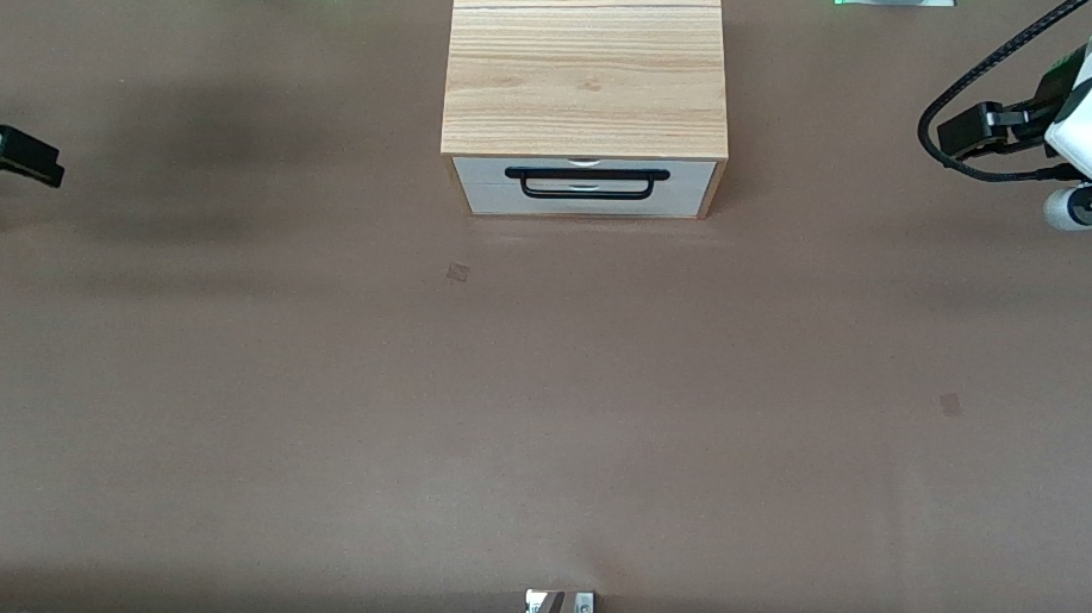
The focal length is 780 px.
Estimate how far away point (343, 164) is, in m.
1.168
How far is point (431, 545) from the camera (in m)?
0.993
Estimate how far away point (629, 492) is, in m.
1.013
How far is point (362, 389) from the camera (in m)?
1.057
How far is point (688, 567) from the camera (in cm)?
98.3
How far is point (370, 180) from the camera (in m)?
1.161
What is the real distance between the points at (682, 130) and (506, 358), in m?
0.393
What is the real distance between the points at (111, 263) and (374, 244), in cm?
37.7
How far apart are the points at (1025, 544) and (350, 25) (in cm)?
121.8
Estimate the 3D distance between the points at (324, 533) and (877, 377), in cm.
76.0
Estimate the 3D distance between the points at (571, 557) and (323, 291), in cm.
49.9
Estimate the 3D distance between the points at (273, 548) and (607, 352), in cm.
49.9
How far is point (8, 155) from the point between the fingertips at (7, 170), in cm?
11.4
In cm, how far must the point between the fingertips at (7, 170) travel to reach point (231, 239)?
39.6
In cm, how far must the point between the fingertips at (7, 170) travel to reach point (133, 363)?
40.5
